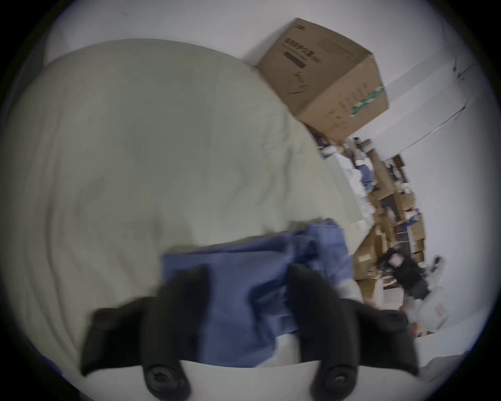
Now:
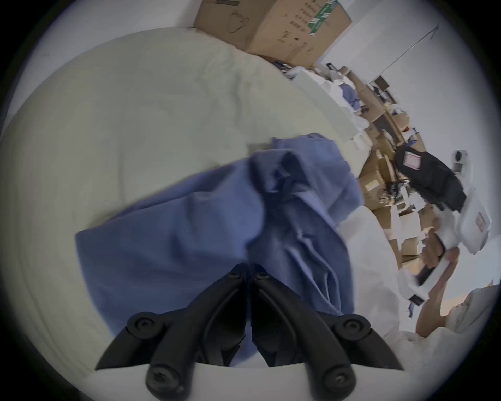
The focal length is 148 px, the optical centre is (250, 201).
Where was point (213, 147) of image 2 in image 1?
[268, 218]
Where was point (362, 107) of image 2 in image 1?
[374, 186]
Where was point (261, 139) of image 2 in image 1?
[297, 218]
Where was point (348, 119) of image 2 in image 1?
[358, 206]
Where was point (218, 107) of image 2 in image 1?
[275, 183]
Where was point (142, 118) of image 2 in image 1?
[224, 173]
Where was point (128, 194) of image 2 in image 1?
[209, 235]
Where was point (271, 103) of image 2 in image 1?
[307, 185]
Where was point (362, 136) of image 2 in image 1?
[366, 219]
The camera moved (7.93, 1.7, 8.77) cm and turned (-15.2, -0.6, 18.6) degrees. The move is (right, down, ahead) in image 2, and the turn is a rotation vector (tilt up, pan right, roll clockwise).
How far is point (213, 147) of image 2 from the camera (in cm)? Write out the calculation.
In image 1: (268, 218)
Lens distortion: small
With the camera's turn undone = (268, 218) rotated by (15.2, 0.6, -18.6) degrees = (268, 172)
Shift in x = 268 - 213 = 55 px
Pixels from centre = 268 - 250 = 18 px
Depth = (focal length × move right - pixels from centre × move ahead) / shift = (148 × 7.93 - 18 × 8.77) / 55 = (1173.64 - 157.86) / 55 = 1015.78 / 55 = 18.5 cm
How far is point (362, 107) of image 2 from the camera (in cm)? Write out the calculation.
In image 1: (374, 186)
Lens distortion: too large to triangulate
Depth ≈ 77.9 cm
